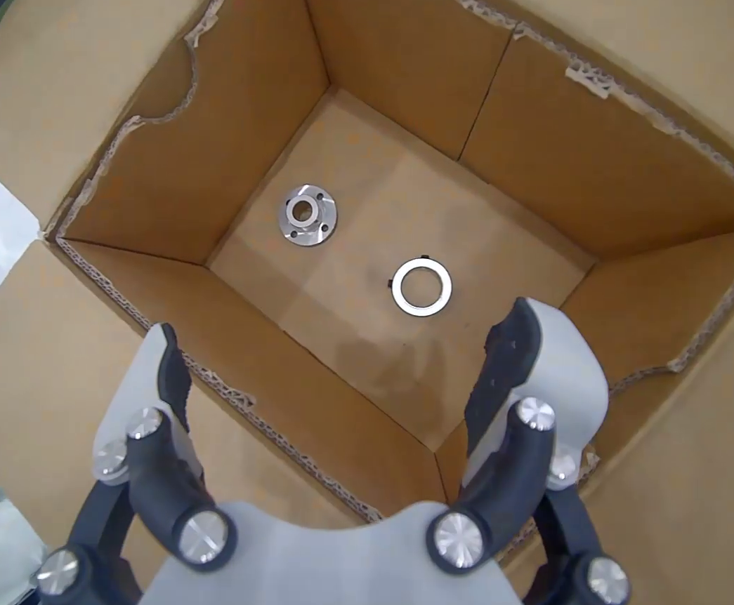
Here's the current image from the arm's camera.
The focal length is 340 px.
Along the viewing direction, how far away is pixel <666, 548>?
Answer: Around 129 millimetres.
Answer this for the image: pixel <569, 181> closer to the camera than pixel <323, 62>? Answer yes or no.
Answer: yes
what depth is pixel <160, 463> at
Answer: The camera is 66 millimetres from pixel <160, 463>.
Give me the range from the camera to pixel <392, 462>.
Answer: That's 225 millimetres.
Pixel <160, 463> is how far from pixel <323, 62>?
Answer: Estimated: 327 millimetres.
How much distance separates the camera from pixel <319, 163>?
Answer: That's 315 millimetres.
